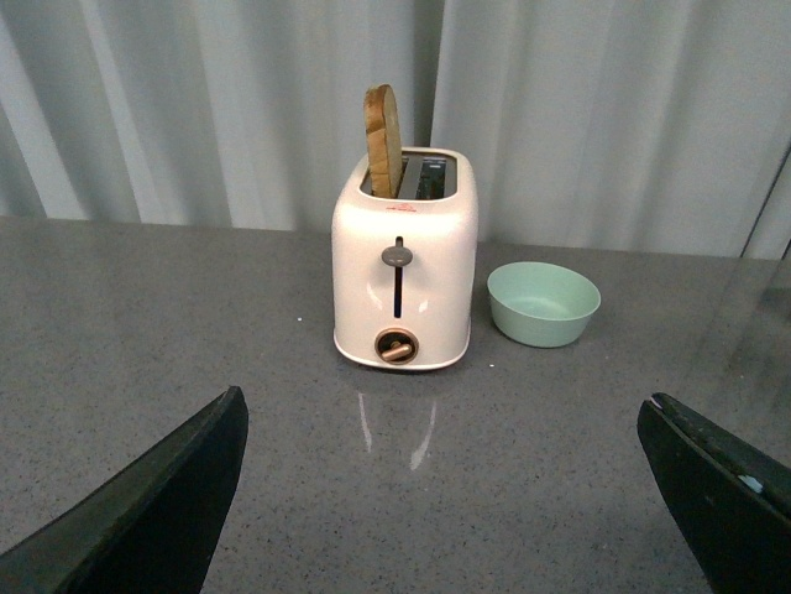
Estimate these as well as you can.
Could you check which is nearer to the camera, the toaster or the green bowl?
The toaster.
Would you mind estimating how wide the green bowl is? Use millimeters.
113 mm.
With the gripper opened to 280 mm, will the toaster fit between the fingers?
Yes.
